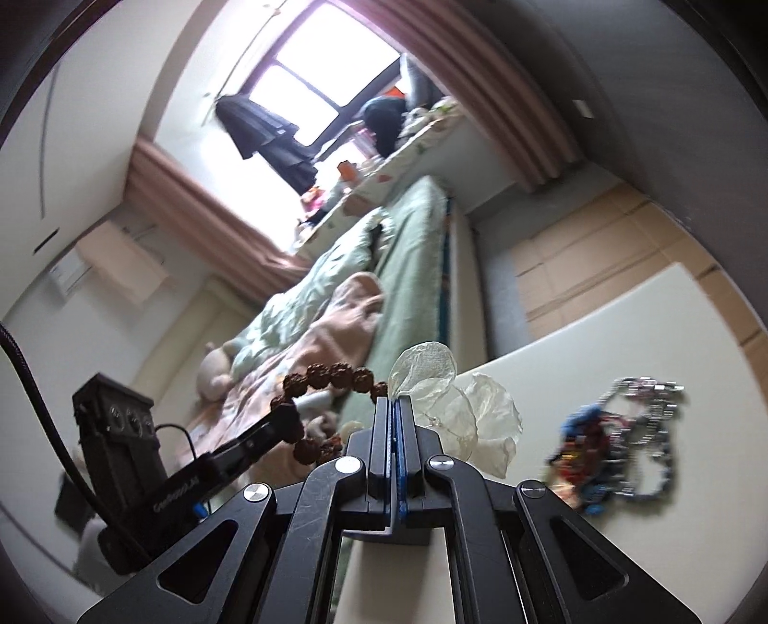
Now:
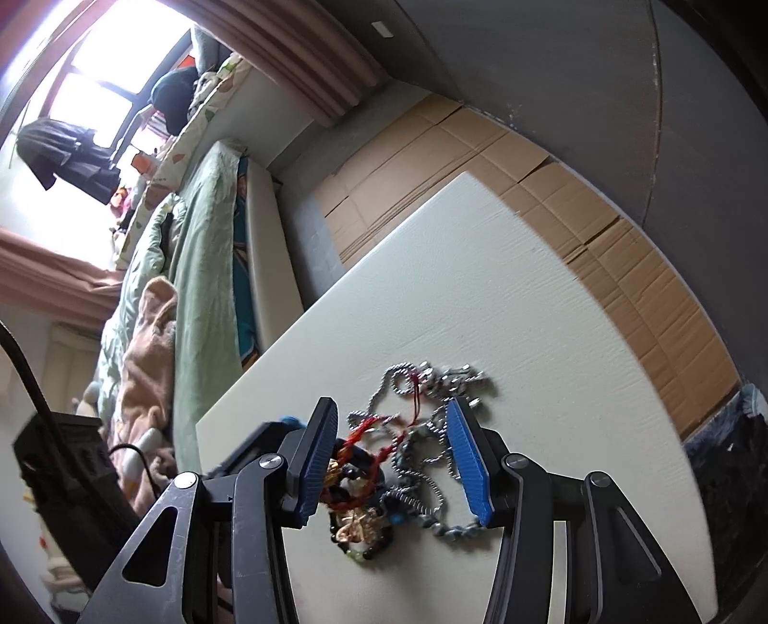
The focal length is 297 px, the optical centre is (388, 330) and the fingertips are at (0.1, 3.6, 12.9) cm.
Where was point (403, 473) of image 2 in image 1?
[619, 448]
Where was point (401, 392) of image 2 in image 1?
[627, 395]
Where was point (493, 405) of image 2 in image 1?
[685, 410]
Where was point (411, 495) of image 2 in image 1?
[619, 466]
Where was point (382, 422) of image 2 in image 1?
[609, 415]
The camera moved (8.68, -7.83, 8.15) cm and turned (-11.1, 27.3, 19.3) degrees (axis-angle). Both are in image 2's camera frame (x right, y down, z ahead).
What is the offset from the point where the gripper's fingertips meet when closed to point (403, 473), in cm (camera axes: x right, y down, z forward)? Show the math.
Match in image 1: (619, 448)
Lens distortion: significant, but it mostly cancels in the depth
With the camera's turn undone = (619, 448) rotated by (11.1, -27.3, -19.3) degrees = (452, 326)
Shift in y = 326 − 473 = -147 px
Pixels from centre = 326 − 330 = -4 px
Depth = (focal length × move down − pixels from centre × move ahead) ÷ shift = (297 × (-7.83) − (-4) × 8.15) ÷ (-147) = (-2325.51 − (-32.6)) ÷ (-147) = -2292.91 ÷ (-147) = 15.6 cm
Right of the camera ≈ 0.9 cm
Down from the camera ≈ 8.2 cm
Offset = (right, down, depth) − fingertips = (0.9, 8.2, 15.6) − (0.1, 3.6, 12.9) = (0.8, 4.6, 2.7) cm
Would the fingertips close on that exact spot? no
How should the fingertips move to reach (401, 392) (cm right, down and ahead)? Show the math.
Match in image 1: (627, 395)
Lens distortion: significant, but it mostly cancels in the depth
With the camera's turn undone = (627, 395) rotated by (11.1, -27.3, -19.3) degrees = (447, 285)
Shift in y = 285 − 392 = -107 px
Pixels from centre = 285 − 330 = -45 px
Depth = (focal length × move down − pixels from centre × move ahead) ÷ shift = (297 × (-7.83) − (-45) × 8.15) ÷ (-107) = (-2325.51 − (-366.75)) ÷ (-107) = -1958.76 ÷ (-107) = 18.3 cm
Right of the camera = (x − centre x) × depth ÷ focal length = (401 − 388) × 18.3 ÷ 297 = 0.8 cm
Down from the camera = (y − centre y) × depth ÷ focal length = (392 − 330) × 18.3 ÷ 297 = 3.8 cm
Offset = (right, down, depth) − fingertips = (0.8, 3.8, 18.3) − (0.1, 3.6, 12.9) = (0.7, 0.2, 5.4) cm
Would the fingertips close on that exact spot? no
